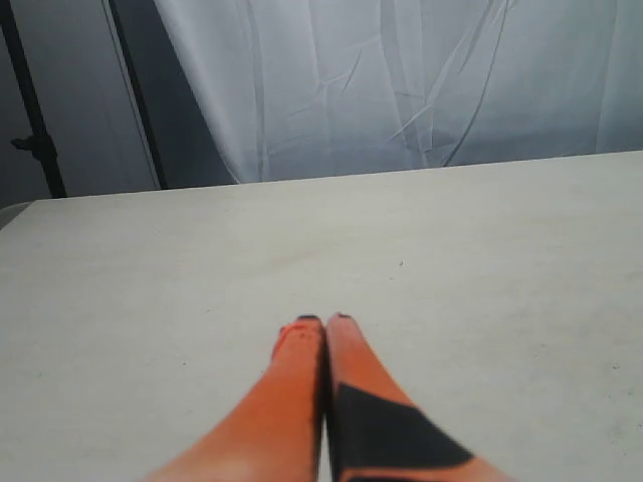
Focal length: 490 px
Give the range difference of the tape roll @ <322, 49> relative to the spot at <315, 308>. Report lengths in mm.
The camera can't see the tape roll from here.
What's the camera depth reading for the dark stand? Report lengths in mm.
About 748mm.
